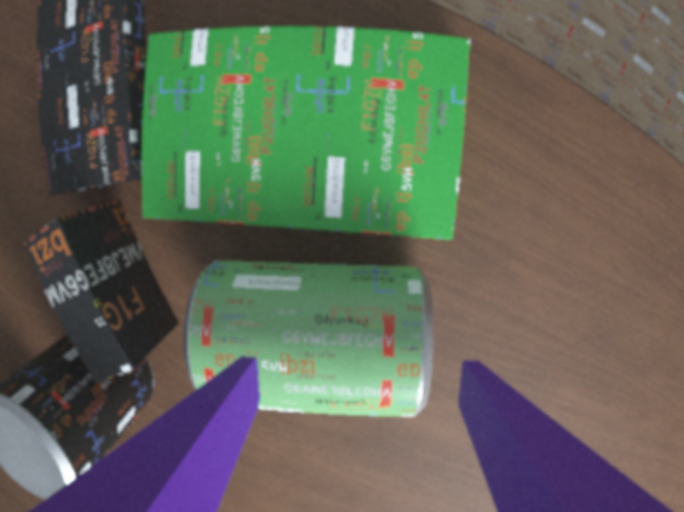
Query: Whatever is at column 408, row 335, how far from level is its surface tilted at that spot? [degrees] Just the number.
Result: 31
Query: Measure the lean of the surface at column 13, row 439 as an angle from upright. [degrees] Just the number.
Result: 90
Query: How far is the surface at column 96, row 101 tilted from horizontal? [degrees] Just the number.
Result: 0
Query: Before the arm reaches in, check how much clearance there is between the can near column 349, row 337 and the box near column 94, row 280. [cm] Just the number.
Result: 4
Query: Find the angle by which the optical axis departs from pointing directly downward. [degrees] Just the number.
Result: 16
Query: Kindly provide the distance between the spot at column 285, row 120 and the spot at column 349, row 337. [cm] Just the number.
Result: 10
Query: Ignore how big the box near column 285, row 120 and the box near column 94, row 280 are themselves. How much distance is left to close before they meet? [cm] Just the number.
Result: 3
